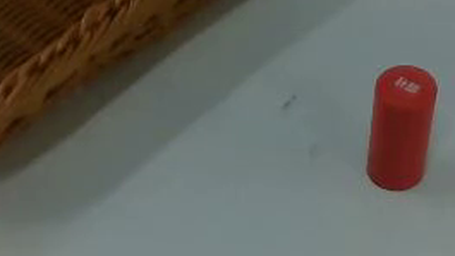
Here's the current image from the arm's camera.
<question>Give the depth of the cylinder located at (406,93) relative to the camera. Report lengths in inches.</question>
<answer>18.7 inches</answer>
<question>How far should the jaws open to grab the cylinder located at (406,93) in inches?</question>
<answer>1.1 inches</answer>
